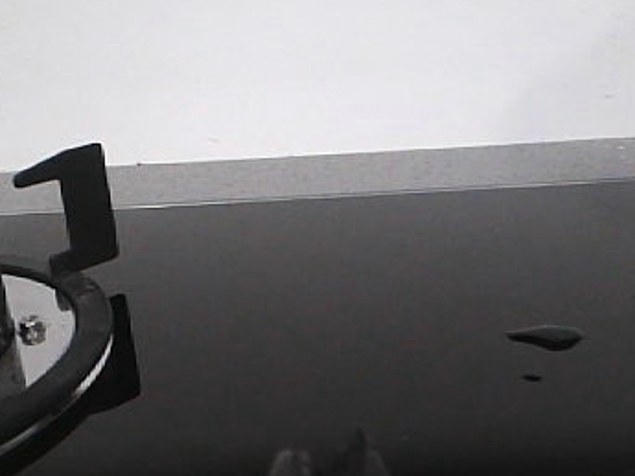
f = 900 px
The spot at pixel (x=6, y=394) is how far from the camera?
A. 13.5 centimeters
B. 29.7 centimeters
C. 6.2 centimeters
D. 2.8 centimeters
B

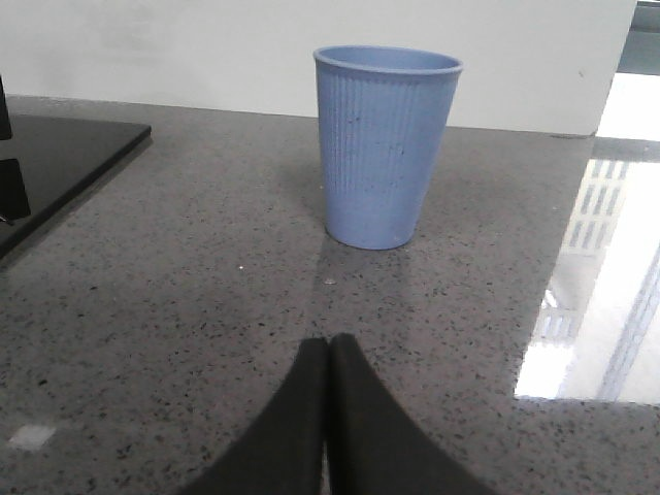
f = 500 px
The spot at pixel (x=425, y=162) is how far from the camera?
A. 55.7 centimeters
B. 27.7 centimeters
B

